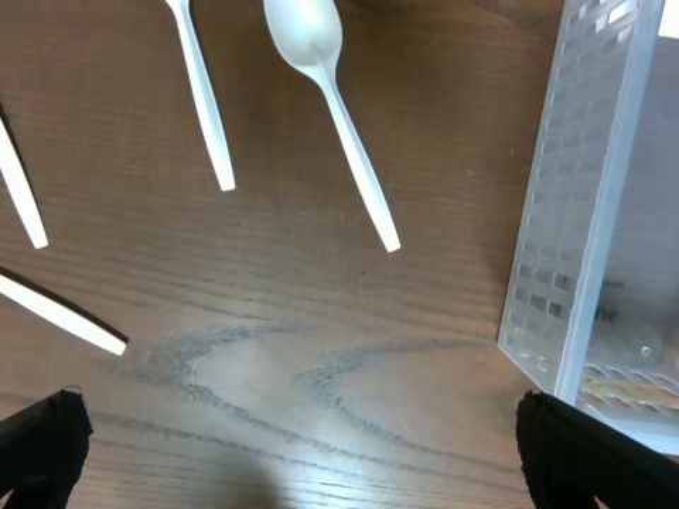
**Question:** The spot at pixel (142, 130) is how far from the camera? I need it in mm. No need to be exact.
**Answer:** ~250 millimetres

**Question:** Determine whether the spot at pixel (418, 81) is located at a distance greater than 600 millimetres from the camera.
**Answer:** no

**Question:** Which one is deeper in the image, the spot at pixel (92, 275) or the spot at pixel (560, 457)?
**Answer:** the spot at pixel (92, 275)

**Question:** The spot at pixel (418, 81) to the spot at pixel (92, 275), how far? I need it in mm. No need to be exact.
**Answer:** ~218 millimetres

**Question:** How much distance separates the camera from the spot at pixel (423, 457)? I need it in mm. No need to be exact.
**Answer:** ~289 millimetres

